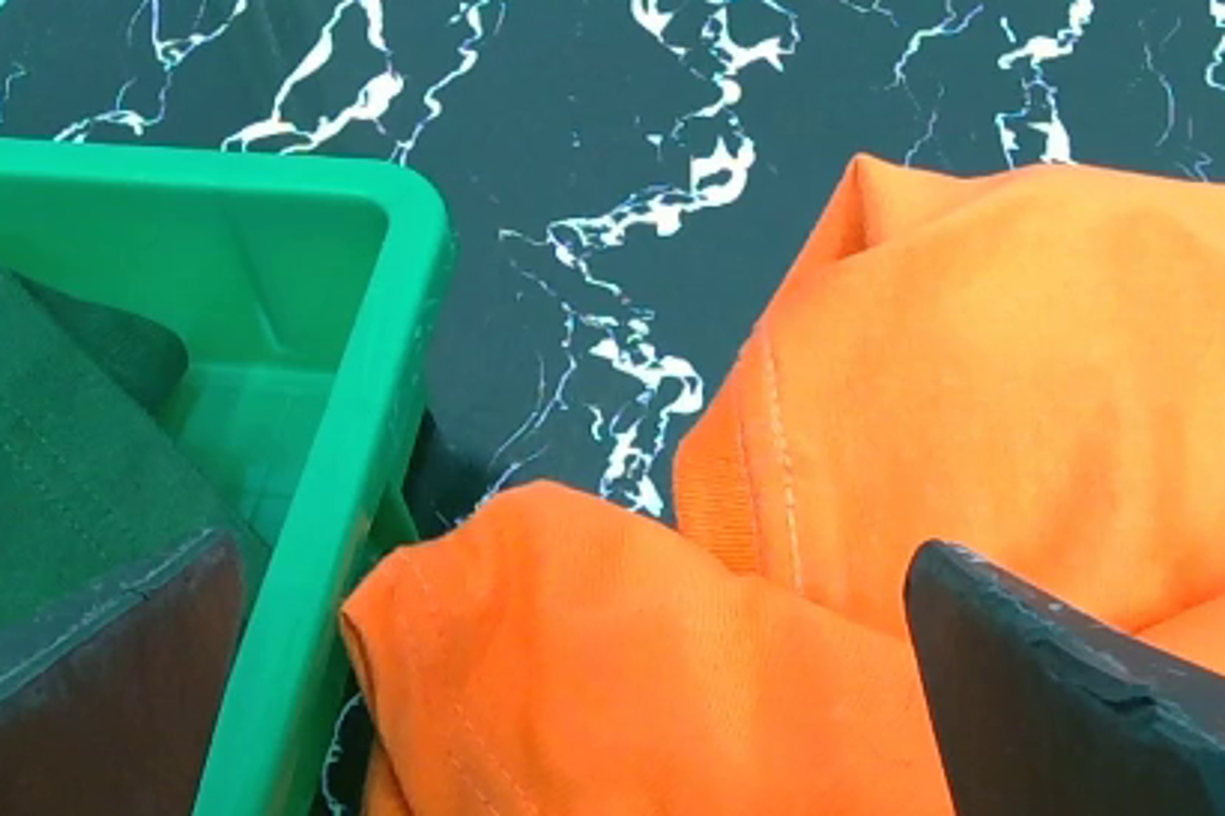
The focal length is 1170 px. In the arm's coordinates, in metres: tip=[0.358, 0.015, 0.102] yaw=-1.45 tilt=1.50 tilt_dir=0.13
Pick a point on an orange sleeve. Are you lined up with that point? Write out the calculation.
Orange sleeve: pixel (613, 751)
Spot straight below the gripper: (601, 764)
Error right in the image ~ 0.002 m
Error up in the image ~ 0.003 m
Image right, in the arm's axes = (cos(yaw), sin(yaw)) = (cos(-1.45), sin(-1.45)) = (0.121, -0.993)
Image up, in the arm's axes = (-sin(yaw), cos(yaw)) = (0.993, 0.121)
Move = error right * image right + error up * image up = 0.002 * (0.121, -0.993) + 0.003 * (0.993, 0.121) = (0.003, -0.002) m
Goal = tip + move = (0.358, 0.015) + (0.003, -0.002) = (0.361, 0.013) m
Distance to move = sqrt(0.003**2 + (-0.002)**2) = 0.004 m
Lined up (within 0.02 m)? 0.004 < 0.02, so yes
